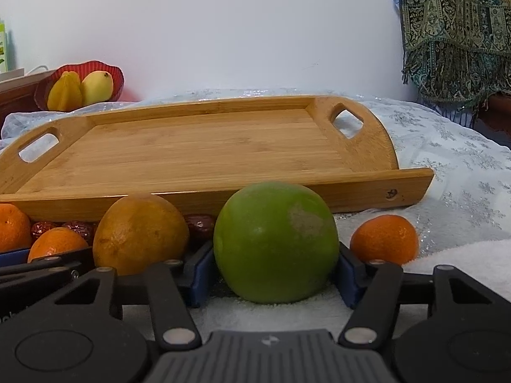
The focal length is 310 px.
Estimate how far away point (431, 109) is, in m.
0.548
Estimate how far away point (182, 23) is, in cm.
66.6
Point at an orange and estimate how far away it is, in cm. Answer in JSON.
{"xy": [389, 238], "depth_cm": 13.3}
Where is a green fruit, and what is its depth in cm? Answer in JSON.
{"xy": [275, 240], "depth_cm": 10.3}
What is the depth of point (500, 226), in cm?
17.3
